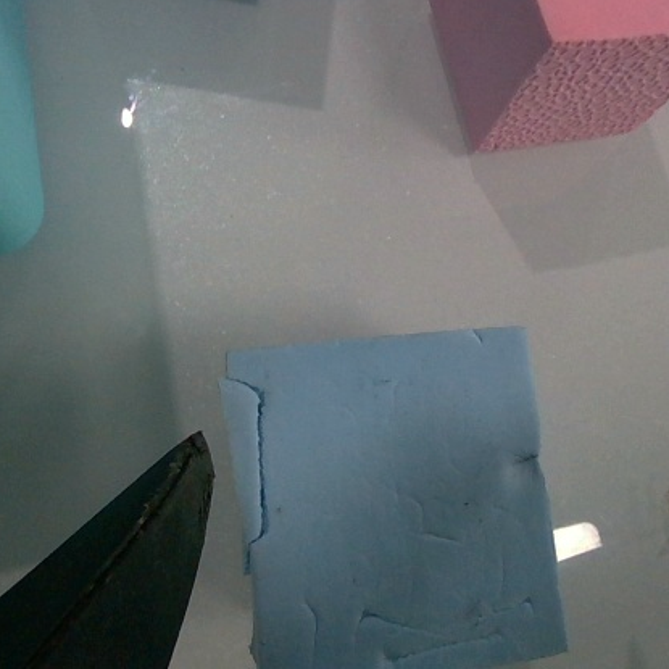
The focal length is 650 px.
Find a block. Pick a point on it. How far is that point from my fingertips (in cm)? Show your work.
Where the fingertips would meet: at (454, 427), depth ≈ 10.2 cm
Block: at (386, 452), depth ≈ 11.5 cm
Forward = object depth − fingertip depth = 11.5 − 10.2 = 1.3 cm
Right of the fingertips ≈ -1.1 cm
Down from the fingertips ≈ 0.7 cm
Total distance = √(forward² + right² + down²) = √(1.3² + (-1.1)² + 0.7²) = 1.8 cm
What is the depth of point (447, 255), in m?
0.199
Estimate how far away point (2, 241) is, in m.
0.156
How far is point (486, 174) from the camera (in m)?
0.209
